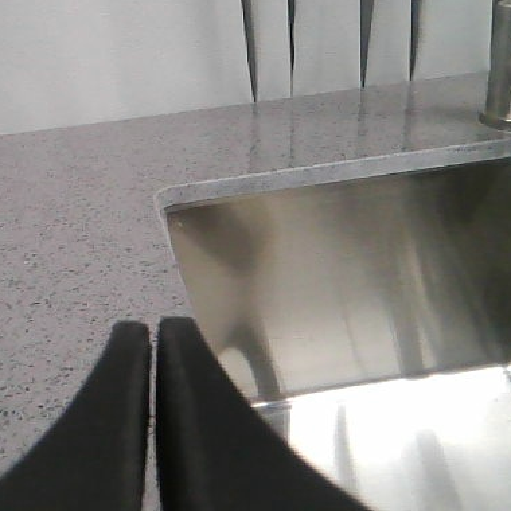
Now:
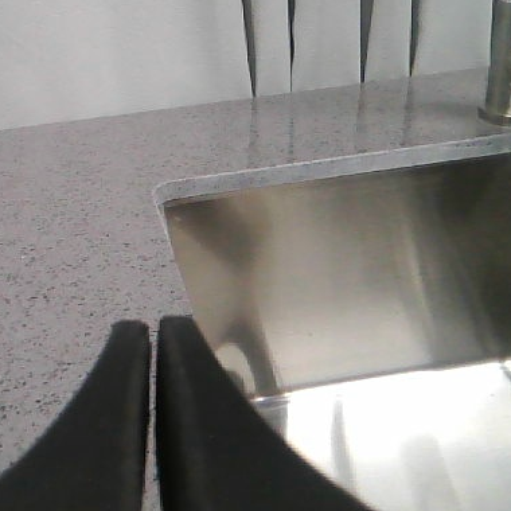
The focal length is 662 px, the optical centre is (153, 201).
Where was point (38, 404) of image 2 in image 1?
[40, 409]
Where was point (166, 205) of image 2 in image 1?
[167, 210]
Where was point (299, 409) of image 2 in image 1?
[301, 414]
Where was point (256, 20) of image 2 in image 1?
[256, 25]
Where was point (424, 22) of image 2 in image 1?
[424, 26]
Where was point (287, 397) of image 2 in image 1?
[289, 402]
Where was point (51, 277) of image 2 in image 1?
[53, 283]
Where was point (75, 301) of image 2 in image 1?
[78, 307]
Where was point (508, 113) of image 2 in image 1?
[509, 117]
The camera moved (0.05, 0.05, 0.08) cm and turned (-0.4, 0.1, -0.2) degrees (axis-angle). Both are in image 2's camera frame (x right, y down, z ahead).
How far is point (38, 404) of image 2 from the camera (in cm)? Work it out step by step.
Same point in image 1: (40, 409)
Lens distortion: small
Without the rotation = (40, 409) rotated by (0.4, -0.1, 0.2) degrees = (38, 404)
Parallax in x = 38 − 38 = 0 px, too small to triangulate
Depth ≈ 27.2 cm
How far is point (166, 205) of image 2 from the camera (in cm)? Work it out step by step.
Same point in image 1: (167, 210)
Lens distortion: small
Without the rotation = (167, 210) rotated by (0.4, -0.1, 0.2) degrees = (166, 205)
Parallax in x = 166 − 166 = 0 px, too small to triangulate
Depth ≈ 46.9 cm
